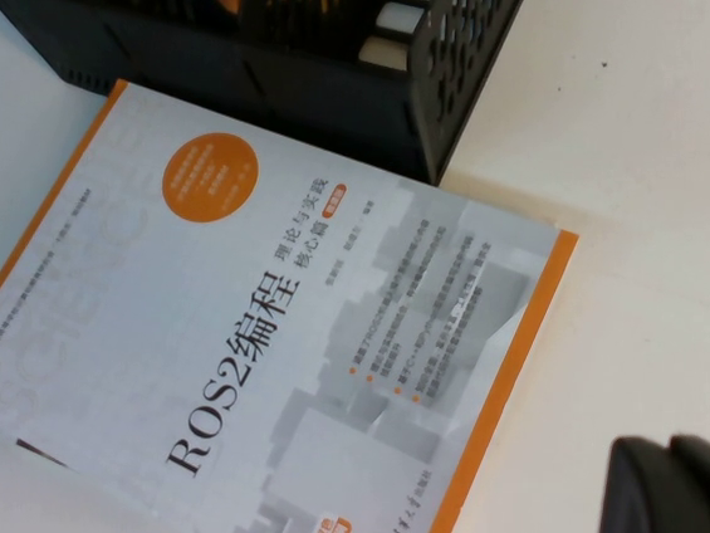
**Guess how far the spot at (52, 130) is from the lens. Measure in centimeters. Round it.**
47 cm.

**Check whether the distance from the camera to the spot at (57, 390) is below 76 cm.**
Yep.

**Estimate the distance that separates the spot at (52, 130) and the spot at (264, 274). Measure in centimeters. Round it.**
20 cm.

